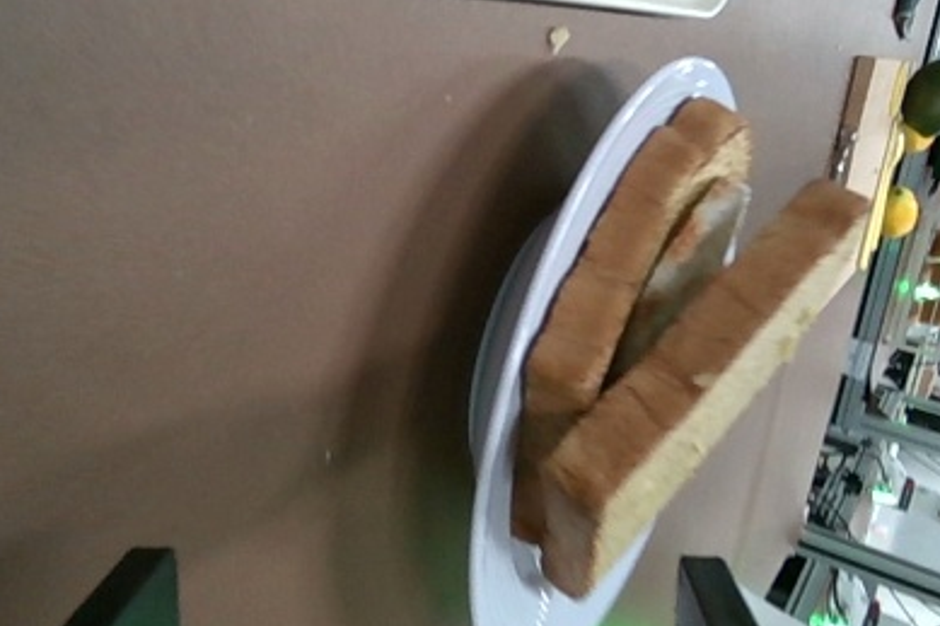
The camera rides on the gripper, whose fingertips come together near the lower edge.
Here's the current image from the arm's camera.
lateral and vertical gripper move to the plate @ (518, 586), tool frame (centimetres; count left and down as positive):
(-2, 5)
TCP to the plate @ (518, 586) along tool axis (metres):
0.12
